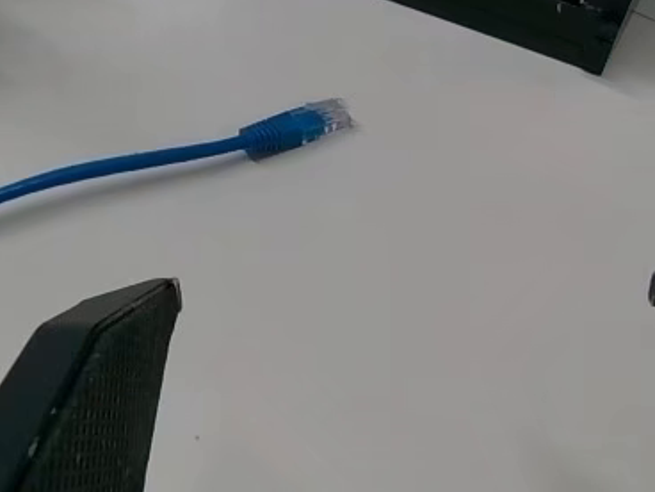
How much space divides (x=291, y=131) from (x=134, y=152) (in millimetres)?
52

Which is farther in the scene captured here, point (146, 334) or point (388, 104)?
point (388, 104)

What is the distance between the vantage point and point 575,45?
28.4cm

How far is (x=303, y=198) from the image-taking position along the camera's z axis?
227 mm

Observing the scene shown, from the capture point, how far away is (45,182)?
215 mm

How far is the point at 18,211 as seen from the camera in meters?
0.217

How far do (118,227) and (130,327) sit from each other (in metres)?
0.138

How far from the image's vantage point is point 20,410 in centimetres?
6.6

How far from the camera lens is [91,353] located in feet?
0.242

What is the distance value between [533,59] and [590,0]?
0.031 meters

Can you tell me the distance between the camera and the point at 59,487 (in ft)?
0.211

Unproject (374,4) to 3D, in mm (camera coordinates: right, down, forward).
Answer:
(21, -107, 309)

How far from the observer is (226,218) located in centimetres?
22.0

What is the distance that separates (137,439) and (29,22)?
0.811 feet

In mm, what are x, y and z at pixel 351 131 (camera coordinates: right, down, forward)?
(9, -41, 252)

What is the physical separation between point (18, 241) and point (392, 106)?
0.450 ft

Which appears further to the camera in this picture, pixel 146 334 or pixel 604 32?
pixel 604 32

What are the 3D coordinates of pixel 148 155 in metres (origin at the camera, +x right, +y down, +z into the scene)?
(-0.056, -0.028, 0.224)

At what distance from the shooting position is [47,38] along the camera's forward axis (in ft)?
0.911

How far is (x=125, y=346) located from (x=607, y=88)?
25.1cm
